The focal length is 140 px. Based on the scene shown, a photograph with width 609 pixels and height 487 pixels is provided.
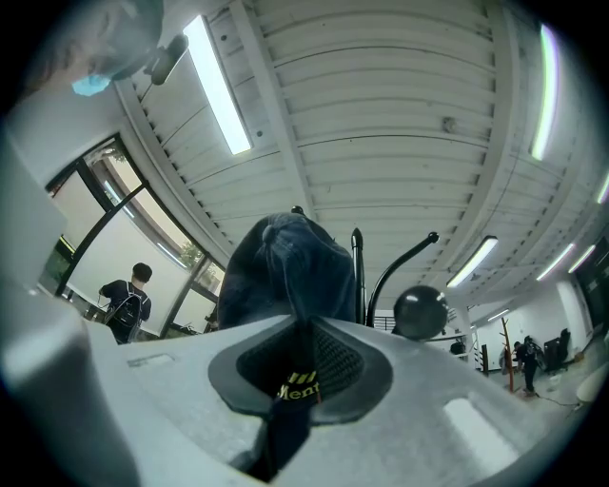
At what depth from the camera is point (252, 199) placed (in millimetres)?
1734

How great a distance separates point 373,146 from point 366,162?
0.147 meters

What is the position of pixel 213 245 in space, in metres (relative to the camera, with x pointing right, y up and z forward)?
(-1.815, 0.005, 2.483)

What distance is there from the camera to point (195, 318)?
219.4 centimetres

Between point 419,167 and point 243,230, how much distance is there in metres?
2.493

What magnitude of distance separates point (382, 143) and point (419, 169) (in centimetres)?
43.3

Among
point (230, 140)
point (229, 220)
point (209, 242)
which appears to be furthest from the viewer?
point (209, 242)

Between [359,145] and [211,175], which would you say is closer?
[359,145]

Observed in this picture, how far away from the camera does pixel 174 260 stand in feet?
6.537

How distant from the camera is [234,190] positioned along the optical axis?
167.8 cm

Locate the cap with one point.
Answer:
(286,271)

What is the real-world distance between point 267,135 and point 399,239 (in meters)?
1.919

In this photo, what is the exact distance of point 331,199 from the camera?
151.8 centimetres

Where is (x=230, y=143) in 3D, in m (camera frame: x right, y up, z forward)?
(-0.601, 0.803, 0.902)

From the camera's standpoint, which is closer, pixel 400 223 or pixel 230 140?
pixel 230 140

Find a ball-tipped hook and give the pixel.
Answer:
(421, 312)

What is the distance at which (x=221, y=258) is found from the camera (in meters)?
2.712

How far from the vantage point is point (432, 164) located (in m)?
0.947

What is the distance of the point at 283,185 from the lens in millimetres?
1491
